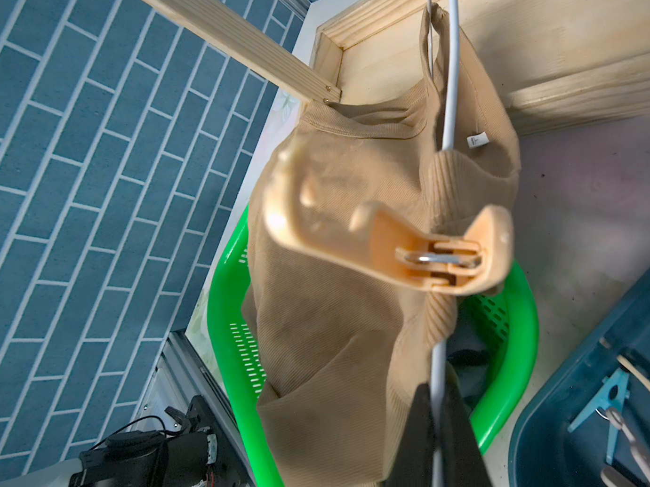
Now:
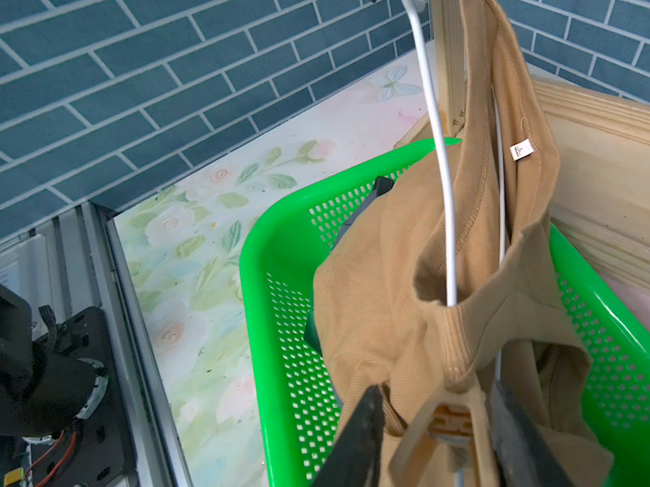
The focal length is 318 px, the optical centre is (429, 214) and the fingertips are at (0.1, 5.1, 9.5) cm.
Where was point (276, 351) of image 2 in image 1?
[242, 374]
